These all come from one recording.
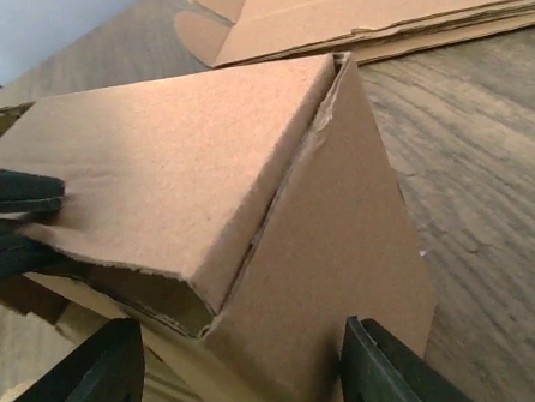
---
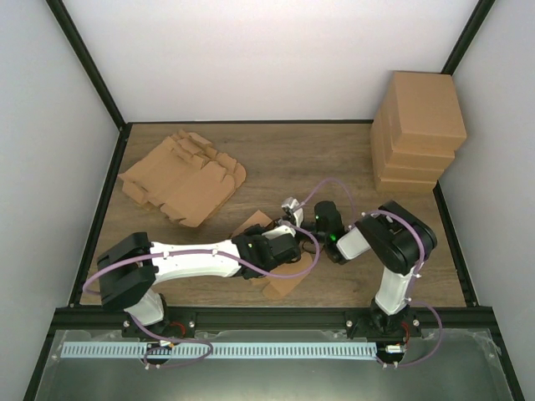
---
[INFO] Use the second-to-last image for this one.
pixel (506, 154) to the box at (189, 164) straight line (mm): 151
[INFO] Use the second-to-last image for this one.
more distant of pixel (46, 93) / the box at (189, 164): pixel (46, 93)
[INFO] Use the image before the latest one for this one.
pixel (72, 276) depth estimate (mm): 92
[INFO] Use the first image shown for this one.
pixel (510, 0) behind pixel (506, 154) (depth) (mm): 40
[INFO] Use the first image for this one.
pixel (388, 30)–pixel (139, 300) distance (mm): 218
